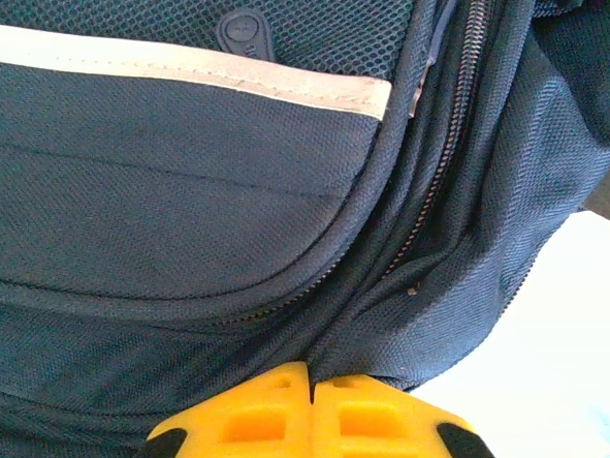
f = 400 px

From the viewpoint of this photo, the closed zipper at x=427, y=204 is 91mm away.
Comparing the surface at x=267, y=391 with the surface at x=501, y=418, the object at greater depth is the surface at x=501, y=418.
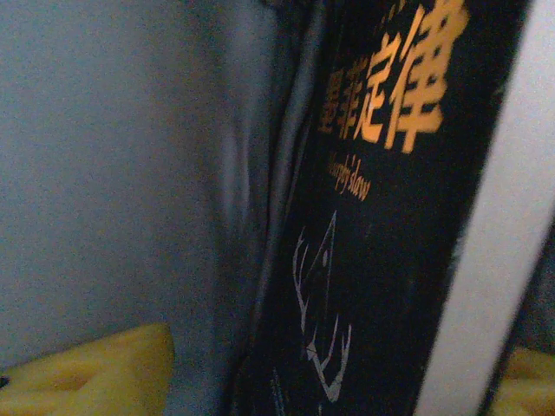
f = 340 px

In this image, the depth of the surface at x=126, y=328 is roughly 95mm.
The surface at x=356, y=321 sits 68mm from the camera.
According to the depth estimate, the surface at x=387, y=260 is 62mm from the camera.
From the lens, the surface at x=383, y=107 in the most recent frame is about 75mm away.
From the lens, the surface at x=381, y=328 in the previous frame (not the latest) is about 83mm away.
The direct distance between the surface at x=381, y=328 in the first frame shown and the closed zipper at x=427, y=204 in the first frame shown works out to 30mm.
